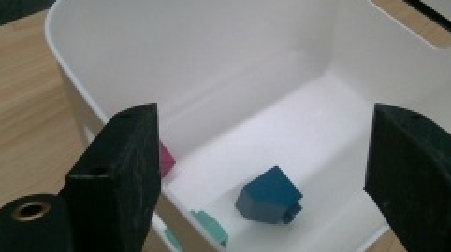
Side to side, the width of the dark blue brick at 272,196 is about 41 mm.
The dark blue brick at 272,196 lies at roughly 271 mm from the camera.
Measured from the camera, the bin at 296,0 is 354 mm away.
